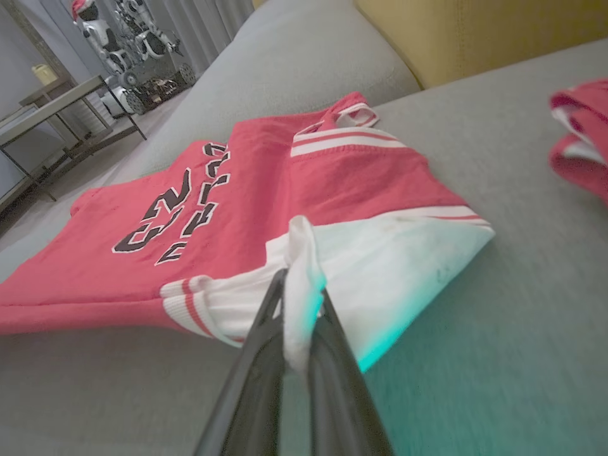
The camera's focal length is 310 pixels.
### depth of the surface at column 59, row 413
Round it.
17 centimetres

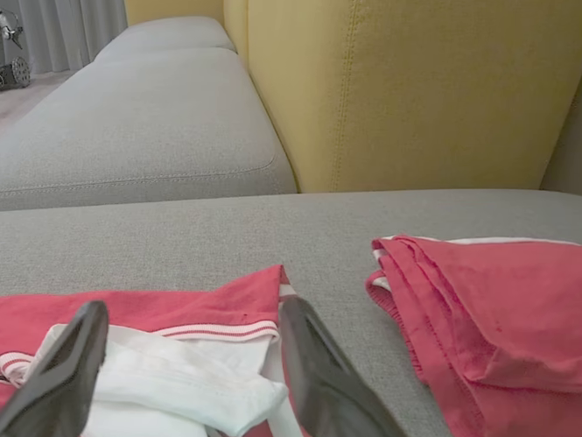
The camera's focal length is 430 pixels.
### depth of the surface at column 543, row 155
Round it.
65 centimetres

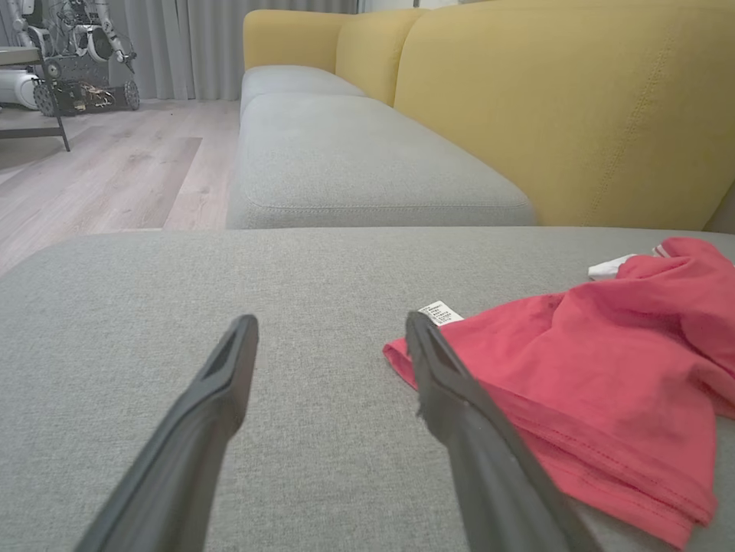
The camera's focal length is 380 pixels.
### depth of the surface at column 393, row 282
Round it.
35 centimetres

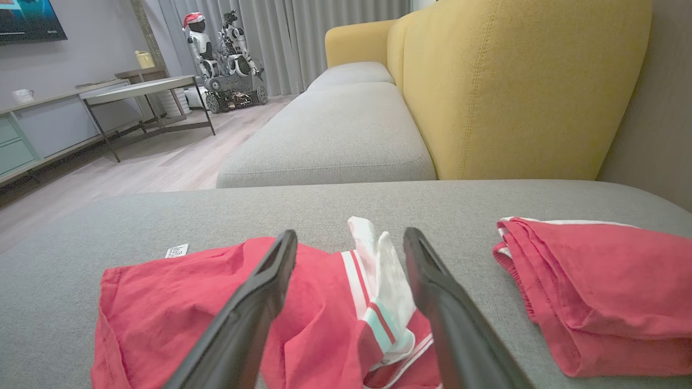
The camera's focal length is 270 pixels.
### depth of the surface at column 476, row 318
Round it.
7 centimetres

